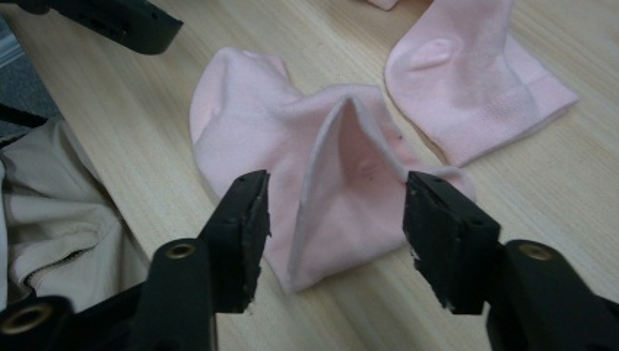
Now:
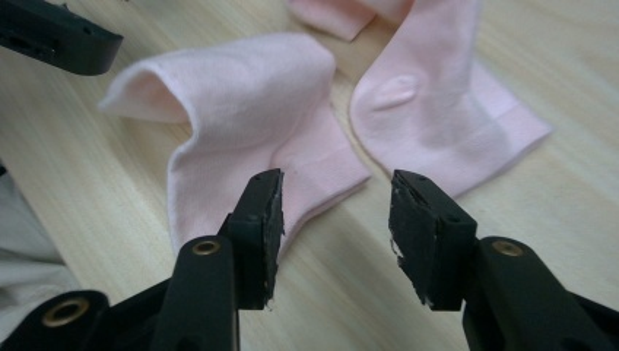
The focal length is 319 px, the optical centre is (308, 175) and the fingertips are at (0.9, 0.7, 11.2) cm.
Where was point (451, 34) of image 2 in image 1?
out of view
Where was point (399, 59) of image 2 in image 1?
[436, 24]
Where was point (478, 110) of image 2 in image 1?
[510, 71]
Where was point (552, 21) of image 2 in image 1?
[584, 1]
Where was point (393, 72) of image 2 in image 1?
[429, 36]
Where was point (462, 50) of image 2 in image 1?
[500, 11]
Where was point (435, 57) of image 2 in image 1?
[472, 21]
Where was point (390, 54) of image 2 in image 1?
[427, 20]
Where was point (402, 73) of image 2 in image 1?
[438, 37]
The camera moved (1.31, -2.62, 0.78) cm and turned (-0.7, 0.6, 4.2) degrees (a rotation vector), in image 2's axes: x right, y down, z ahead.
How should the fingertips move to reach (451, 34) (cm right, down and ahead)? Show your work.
In image 1: out of view, so can't triangulate
Depth by eye ≈ 11.9 cm
Right of the camera = (x − centre x) × depth ÷ focal length = (451 − 308) × 11.9 ÷ 319 = 5.3 cm
Down from the camera = (y − centre y) × depth ÷ focal length = (34 − 175) × 11.9 ÷ 319 = -5.3 cm
Offset = (right, down, depth) − fingertips = (5.3, -5.3, 11.9) − (0.9, 0.7, 11.2) = (4.4, -6.0, 0.7) cm
Between the fingers? no
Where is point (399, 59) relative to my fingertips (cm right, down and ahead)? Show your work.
In image 1: (436, 24)
Lens distortion: small
Without the rotation = (436, 24) rotated by (0.7, -0.6, -4.2) degrees = (421, 11)
Shift in y = 11 − 59 = -48 px
Pixels from centre = 11 − 175 = -164 px
Depth = (focal length × move down − pixels from centre × move ahead) ÷ shift = (319 × (-2.62) − (-164) × 0.78) ÷ (-48) = (-835.78 − (-127.92)) ÷ (-48) = -707.86 ÷ (-48) = 14.7 cm
Right of the camera = (x − centre x) × depth ÷ focal length = (399 − 308) × 14.7 ÷ 319 = 4.2 cm
Down from the camera = (y − centre y) × depth ÷ focal length = (59 − 175) × 14.7 ÷ 319 = -5.3 cm
Offset = (right, down, depth) − fingertips = (4.2, -5.3, 14.7) − (0.9, 0.7, 11.2) = (3.3, -6.0, 3.5) cm
Between the fingers? no
